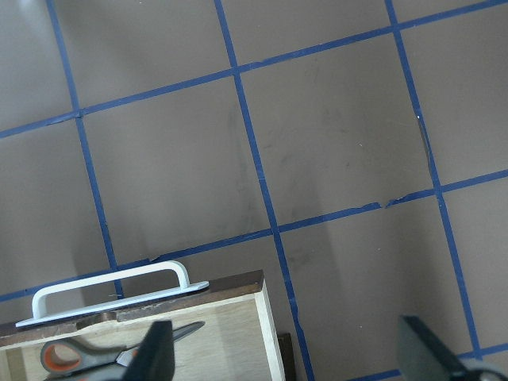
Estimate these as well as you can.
On which side, left or right, of the fingers is the handle at pixel [40, 309]?
A: left B: right
-> A
Give the depth of the handle at pixel [40, 309] relative to the camera.
A: 22.0 centimetres B: 40.7 centimetres C: 11.9 centimetres D: 75.2 centimetres
-> B
